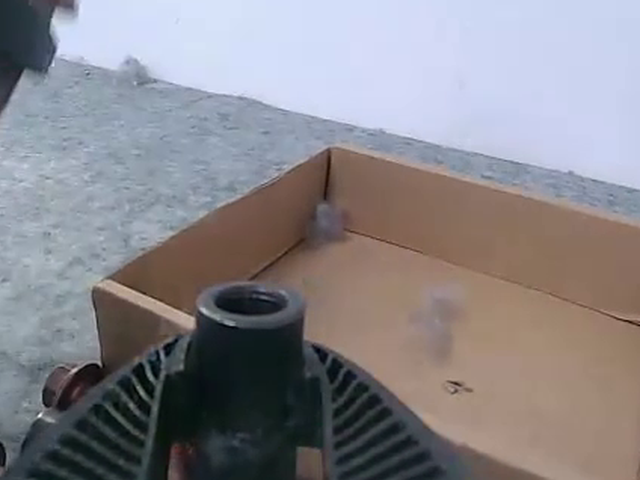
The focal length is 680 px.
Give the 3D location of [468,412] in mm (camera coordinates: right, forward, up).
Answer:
(47, 222, -55)

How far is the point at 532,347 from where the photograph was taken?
10.02 inches

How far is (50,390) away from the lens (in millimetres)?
200

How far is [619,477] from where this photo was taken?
20.3cm

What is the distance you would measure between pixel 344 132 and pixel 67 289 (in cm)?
23.5

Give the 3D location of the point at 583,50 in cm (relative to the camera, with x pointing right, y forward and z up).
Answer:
(14.6, 38.0, 10.5)

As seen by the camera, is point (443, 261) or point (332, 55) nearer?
point (443, 261)

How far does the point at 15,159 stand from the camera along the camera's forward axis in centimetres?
36.8

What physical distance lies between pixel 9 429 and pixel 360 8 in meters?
0.323

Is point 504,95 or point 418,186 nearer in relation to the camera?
point 418,186

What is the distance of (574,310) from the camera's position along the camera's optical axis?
279 mm

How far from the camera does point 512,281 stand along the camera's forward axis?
0.966ft

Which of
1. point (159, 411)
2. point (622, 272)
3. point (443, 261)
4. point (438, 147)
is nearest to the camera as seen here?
point (159, 411)

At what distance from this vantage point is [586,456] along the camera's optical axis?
0.210 m

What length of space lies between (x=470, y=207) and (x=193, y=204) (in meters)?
0.135

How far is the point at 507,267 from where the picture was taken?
293 mm

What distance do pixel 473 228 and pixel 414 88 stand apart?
0.538 ft
